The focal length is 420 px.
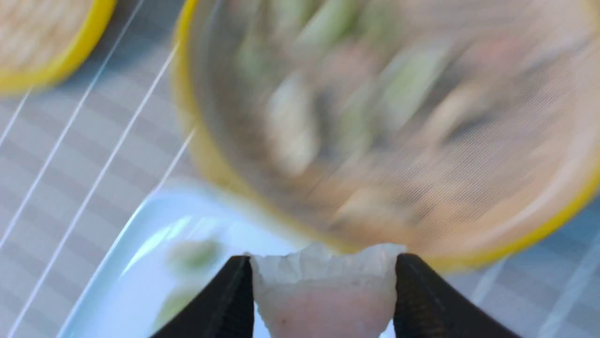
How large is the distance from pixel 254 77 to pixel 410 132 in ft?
0.358

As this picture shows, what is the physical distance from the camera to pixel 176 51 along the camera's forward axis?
33.0cm

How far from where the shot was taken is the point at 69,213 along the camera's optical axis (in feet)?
1.107

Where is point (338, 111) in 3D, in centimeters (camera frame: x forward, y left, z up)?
(26.3, -1.8, 4.0)

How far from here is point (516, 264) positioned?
280mm

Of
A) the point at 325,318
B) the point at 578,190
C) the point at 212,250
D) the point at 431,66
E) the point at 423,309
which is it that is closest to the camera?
the point at 423,309

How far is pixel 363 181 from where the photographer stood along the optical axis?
0.263m

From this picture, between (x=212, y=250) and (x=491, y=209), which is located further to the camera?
(x=212, y=250)

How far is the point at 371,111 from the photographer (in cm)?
26.2

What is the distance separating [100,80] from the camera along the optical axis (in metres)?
0.339

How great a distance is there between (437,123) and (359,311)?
180 mm

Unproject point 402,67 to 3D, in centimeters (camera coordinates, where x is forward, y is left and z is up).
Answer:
(25.7, -5.6, 6.6)

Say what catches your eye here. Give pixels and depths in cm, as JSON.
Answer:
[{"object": "plate", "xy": [140, 234], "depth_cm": 31.6}, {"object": "pinkish dumpling", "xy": [323, 301], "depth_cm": 11.4}]

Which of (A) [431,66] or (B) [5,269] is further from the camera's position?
(B) [5,269]

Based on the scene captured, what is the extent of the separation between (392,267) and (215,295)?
4.9 centimetres

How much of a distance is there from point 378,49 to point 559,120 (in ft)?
0.371

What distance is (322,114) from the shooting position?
0.864 feet

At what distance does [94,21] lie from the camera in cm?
30.2
